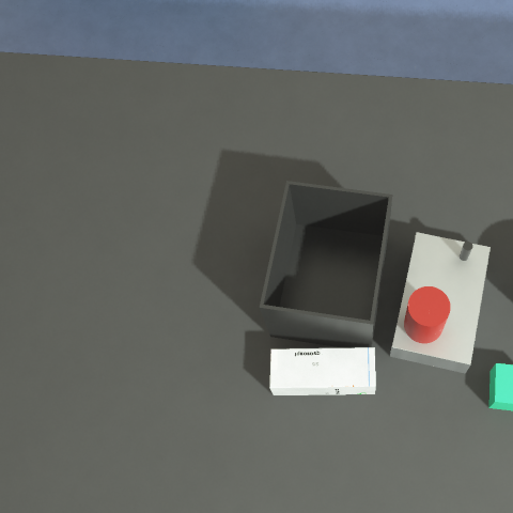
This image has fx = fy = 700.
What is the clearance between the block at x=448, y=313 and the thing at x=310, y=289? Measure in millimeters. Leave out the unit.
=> 19
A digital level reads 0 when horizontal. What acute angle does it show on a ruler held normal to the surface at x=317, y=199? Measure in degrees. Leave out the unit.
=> 0
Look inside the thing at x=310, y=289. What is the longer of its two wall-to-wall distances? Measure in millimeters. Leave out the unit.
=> 124
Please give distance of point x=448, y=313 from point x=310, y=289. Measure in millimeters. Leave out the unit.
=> 165
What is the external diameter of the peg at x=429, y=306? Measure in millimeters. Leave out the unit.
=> 38
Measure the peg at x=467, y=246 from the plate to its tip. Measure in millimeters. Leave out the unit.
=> 26
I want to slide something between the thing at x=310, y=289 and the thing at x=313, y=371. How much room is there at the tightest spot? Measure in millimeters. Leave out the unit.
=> 5
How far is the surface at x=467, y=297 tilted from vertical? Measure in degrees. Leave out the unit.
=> 90
